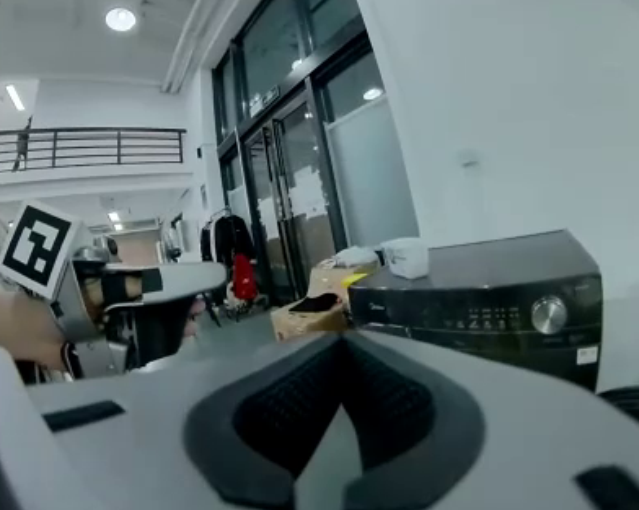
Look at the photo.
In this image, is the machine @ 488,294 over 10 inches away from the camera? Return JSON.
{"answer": true}

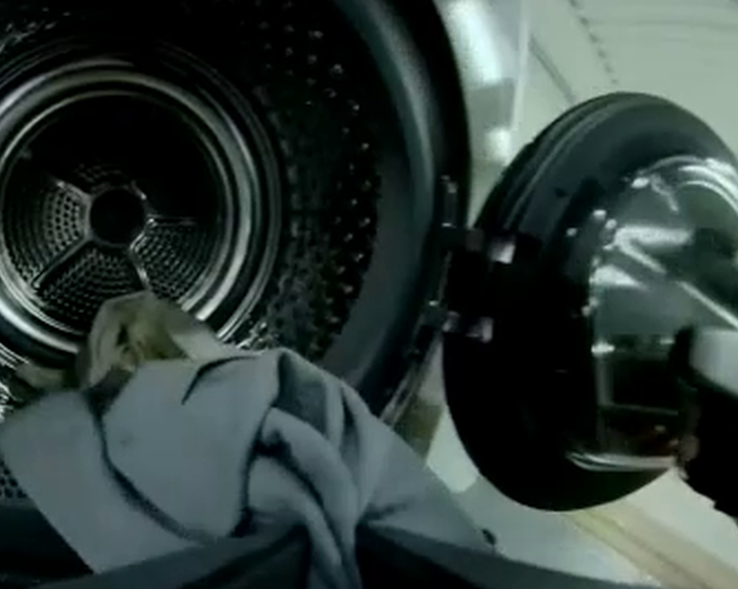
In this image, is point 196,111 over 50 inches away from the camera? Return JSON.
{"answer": false}

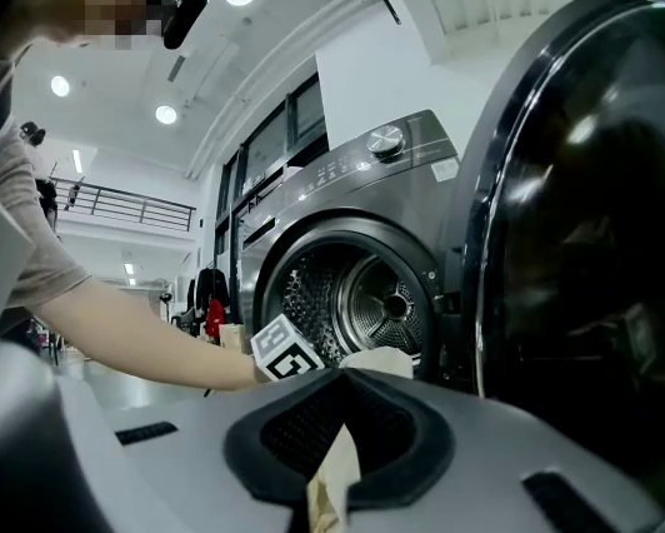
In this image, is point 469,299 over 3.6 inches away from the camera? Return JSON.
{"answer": true}

